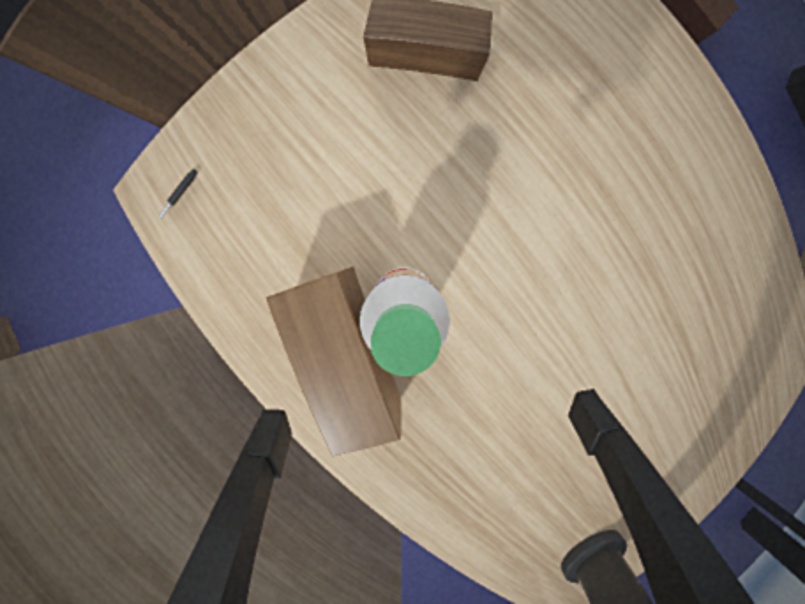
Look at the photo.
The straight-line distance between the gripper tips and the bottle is 0.053 metres.
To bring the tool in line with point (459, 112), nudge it right.
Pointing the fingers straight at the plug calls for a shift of 0.204 metres to the left and 0.038 metres up.
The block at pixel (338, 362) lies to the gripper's left.
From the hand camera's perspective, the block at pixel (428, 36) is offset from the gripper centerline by 0.152 metres up.
